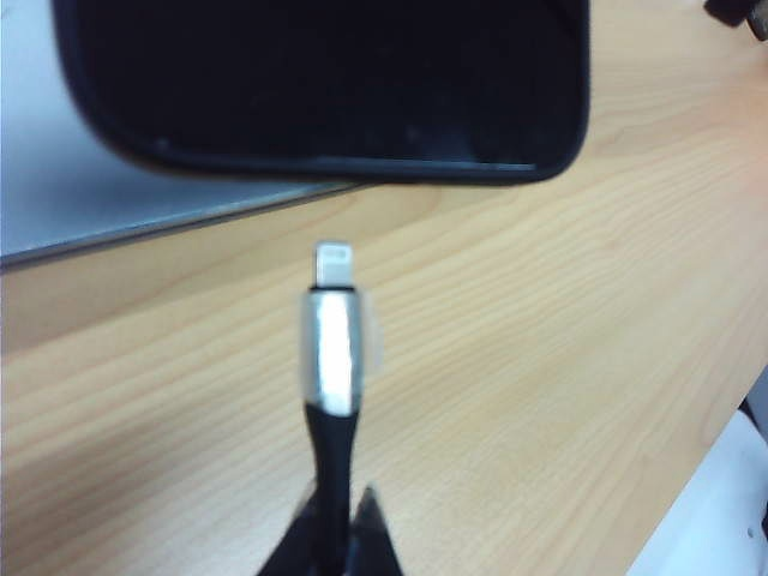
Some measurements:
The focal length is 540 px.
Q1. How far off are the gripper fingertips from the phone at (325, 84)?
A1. ~0.069 m

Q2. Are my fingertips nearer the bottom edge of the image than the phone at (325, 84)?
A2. yes

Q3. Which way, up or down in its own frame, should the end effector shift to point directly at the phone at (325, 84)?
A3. up

